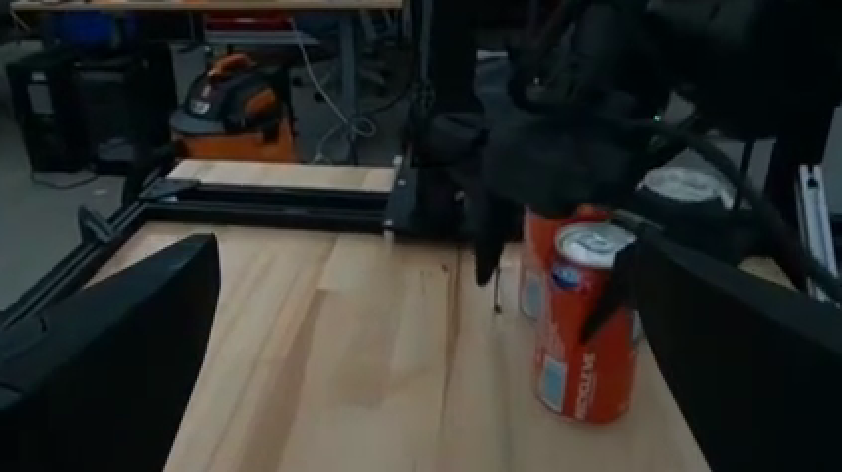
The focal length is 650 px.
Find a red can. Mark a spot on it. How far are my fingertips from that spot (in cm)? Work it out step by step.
Where the fingertips would meet: at (434, 270), depth ≈ 11.0 cm
Red can: at (584, 371), depth ≈ 42.3 cm
Ahead = object depth − fingertip depth = 42.3 − 11.0 = 31.3 cm
Right of the fingertips ≈ 12.8 cm
Down from the fingertips ≈ 12.2 cm
Straight-line distance = √(ahead² + right² + down²) = √(31.3² + 12.8² + 12.2²) = 35.9 cm
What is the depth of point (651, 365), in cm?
48.9
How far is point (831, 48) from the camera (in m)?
0.258
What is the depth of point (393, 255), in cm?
72.5
